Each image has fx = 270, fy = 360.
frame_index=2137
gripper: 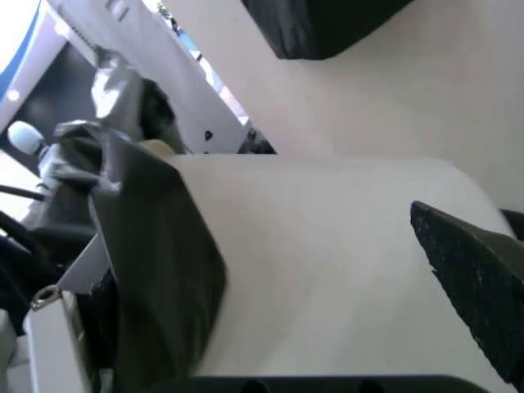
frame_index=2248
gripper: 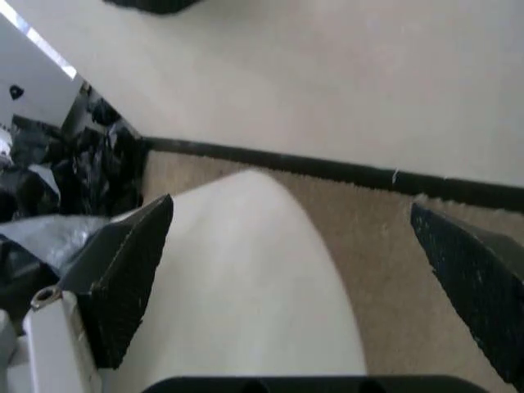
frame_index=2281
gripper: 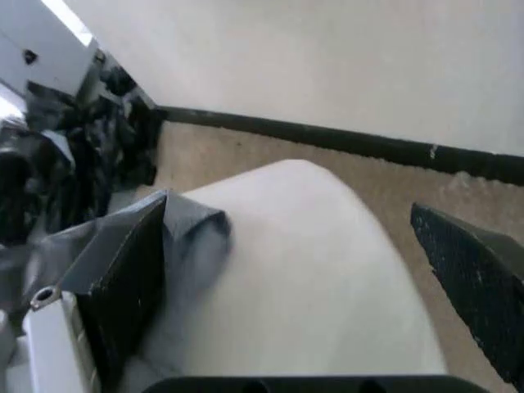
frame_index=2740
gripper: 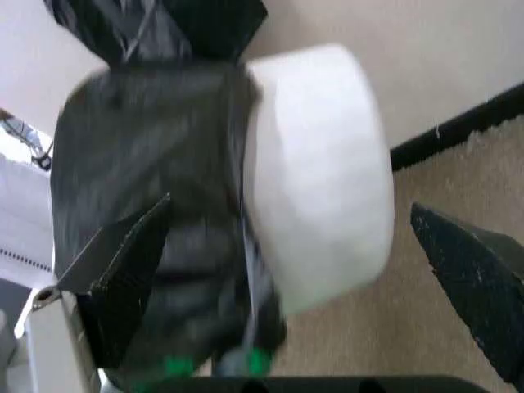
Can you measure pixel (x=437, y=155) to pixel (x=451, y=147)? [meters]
About 0.03 metres.

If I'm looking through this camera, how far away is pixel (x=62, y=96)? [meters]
About 0.60 metres.

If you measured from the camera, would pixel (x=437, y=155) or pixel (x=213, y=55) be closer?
Pixel (x=213, y=55).

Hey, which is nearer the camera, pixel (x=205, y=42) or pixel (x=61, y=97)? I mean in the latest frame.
Pixel (x=205, y=42).

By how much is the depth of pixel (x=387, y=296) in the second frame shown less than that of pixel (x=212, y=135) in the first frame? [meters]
1.03 metres.

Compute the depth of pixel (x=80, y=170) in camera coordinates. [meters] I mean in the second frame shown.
About 0.85 metres.

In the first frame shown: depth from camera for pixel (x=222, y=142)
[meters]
About 1.52 metres.

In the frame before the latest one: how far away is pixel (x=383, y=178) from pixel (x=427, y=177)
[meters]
About 0.07 metres.

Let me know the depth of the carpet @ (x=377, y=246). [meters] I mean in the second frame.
About 0.50 metres.

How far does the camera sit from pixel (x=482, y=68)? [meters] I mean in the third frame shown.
About 0.29 metres.

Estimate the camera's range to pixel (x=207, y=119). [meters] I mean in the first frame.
About 1.47 metres.

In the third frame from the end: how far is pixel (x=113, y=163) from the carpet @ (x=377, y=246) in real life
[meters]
About 0.80 metres.

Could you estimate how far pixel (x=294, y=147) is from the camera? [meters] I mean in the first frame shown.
About 0.84 metres.

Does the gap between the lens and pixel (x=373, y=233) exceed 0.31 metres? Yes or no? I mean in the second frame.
Yes.

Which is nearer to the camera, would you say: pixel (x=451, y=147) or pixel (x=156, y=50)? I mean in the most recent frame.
Pixel (x=156, y=50).

